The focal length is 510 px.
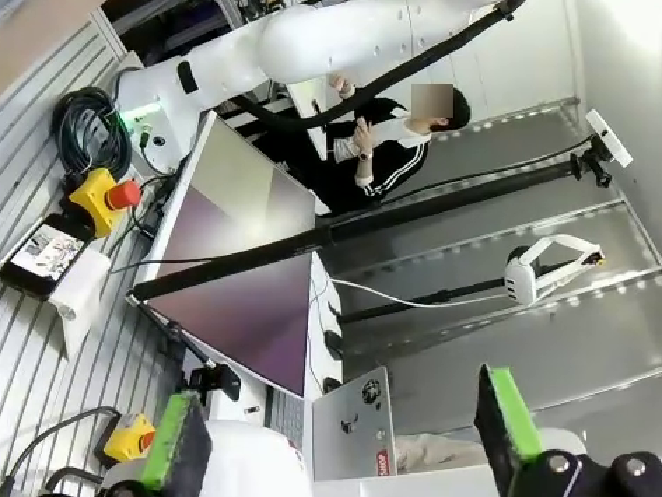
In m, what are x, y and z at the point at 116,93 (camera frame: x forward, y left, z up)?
(0.817, 0.377, 0.277)

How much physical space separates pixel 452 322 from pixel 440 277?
1.042 ft

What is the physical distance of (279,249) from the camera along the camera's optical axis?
1.876 feet

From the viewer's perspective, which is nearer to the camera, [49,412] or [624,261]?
[49,412]

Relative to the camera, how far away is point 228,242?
95.9 centimetres

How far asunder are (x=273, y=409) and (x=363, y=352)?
2229 mm

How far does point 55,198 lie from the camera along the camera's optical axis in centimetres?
65.3

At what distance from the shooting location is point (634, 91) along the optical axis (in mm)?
2454

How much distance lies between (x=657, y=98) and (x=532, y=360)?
62.71 inches

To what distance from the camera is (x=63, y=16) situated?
542 mm

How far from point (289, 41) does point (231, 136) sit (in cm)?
43.1

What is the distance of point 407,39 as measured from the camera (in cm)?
74.3

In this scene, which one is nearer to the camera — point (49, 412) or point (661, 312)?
point (49, 412)

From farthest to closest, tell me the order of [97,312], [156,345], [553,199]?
[553,199] → [156,345] → [97,312]

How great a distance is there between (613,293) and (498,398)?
9.736 feet

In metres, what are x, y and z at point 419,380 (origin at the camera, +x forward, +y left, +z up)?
(2.825, -0.510, -0.754)

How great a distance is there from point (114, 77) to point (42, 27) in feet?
1.18

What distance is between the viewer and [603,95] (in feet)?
9.56

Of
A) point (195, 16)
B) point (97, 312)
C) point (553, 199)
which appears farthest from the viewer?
point (553, 199)

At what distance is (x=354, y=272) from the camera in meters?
3.42

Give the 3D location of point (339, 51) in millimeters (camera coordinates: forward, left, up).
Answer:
(750, -14, 307)

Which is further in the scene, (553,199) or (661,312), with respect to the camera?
(553,199)

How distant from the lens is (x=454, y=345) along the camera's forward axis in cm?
286.9
